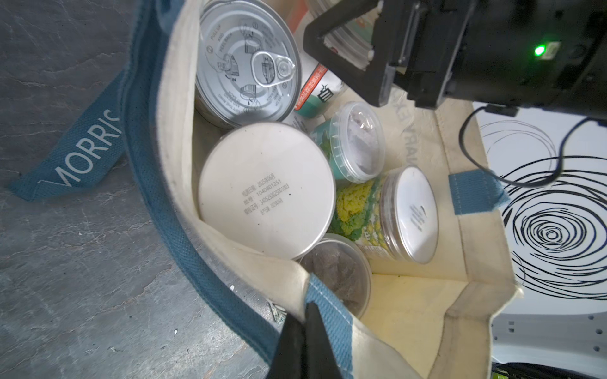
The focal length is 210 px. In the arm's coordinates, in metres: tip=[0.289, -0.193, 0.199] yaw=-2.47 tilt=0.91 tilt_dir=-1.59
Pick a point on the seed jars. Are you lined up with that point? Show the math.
Seed jars: at (266, 189)
Spot straight below the gripper: (193, 264)
Offset right in the picture ≈ -0.001 m
Offset up in the picture ≈ 0.056 m
Picture right, in the arm's axes = (cos(yaw), sin(yaw)) = (cos(-2.47), sin(-2.47)) = (-0.783, -0.622)
Picture up, in the arm's axes = (-sin(yaw), cos(yaw)) = (0.622, -0.783)
Move = offset right * picture right + offset up * picture up = -0.001 * (-0.783, -0.622) + 0.056 * (0.622, -0.783) = (0.036, -0.043) m
New position = tip + move = (0.289, -0.193) + (0.036, -0.043) = (0.325, -0.236) m
Length of the move = sqrt(0.036^2 + (-0.043)^2) = 0.056 m
Lined up (within 0.02 m)? 0.056 >= 0.02, so no
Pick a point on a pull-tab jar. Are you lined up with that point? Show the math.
Pull-tab jar: at (245, 66)
Spot straight below the gripper: (193, 264)
Offset right in the picture ≈ -0.014 m, ignoring height (the point only appears right of the landing spot because of the viewpoint)
Offset up in the picture ≈ 0.136 m
Picture right, in the arm's axes = (cos(yaw), sin(yaw)) = (cos(-2.47), sin(-2.47)) = (-0.783, -0.622)
Picture up, in the arm's axes = (-sin(yaw), cos(yaw)) = (0.622, -0.783)
Move = offset right * picture right + offset up * picture up = -0.014 * (-0.783, -0.622) + 0.136 * (0.622, -0.783) = (0.096, -0.098) m
New position = tip + move = (0.289, -0.193) + (0.096, -0.098) = (0.385, -0.291) m
Length of the move = sqrt(0.096^2 + (-0.098)^2) = 0.137 m
Lined up (within 0.02 m)? 0.137 >= 0.02, so no
